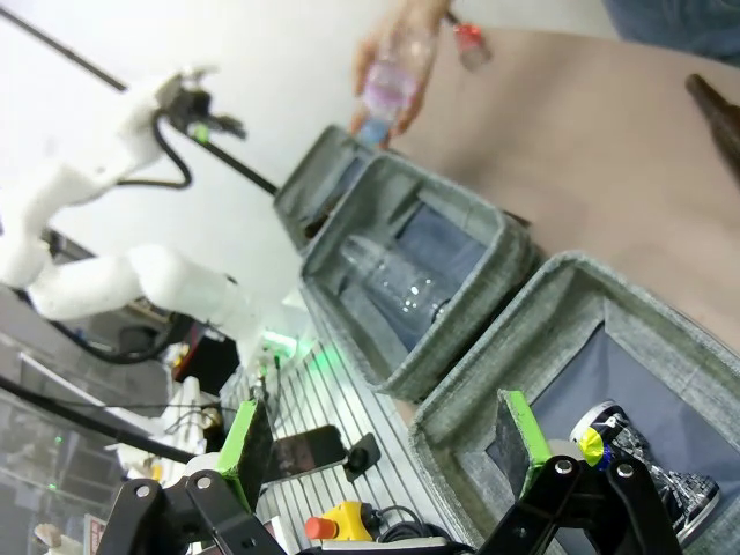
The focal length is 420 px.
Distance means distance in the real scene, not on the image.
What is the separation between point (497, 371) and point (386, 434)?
366mm

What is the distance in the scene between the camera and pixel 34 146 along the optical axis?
113.6 centimetres

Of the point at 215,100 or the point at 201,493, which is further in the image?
the point at 215,100

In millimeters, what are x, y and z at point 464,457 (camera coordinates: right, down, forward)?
(91, 167, 379)

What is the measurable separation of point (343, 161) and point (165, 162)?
2.485 ft

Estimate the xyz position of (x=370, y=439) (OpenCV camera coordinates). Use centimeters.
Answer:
(0.0, 26.4, 68.7)

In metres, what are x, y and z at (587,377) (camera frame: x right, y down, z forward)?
(0.194, 0.082, 0.335)

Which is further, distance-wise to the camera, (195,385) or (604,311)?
(195,385)

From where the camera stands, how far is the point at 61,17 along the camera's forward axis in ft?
2.954

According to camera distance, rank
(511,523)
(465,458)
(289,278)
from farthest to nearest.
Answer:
(289,278) > (465,458) > (511,523)

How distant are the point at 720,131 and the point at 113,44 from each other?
4.976ft

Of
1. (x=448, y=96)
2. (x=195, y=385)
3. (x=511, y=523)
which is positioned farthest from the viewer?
(x=195, y=385)

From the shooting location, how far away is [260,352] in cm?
95.3

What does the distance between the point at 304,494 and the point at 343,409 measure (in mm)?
184

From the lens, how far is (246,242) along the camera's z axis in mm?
1525

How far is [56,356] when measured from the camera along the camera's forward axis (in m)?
3.044

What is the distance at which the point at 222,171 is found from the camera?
134.3 centimetres

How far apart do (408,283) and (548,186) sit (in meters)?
0.223

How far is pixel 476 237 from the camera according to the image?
1.608 feet

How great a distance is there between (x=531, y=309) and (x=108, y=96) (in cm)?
143.5

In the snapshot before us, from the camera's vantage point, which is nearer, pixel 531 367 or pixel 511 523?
pixel 511 523

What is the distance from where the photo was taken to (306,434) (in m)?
0.660

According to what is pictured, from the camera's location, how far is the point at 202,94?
755 mm
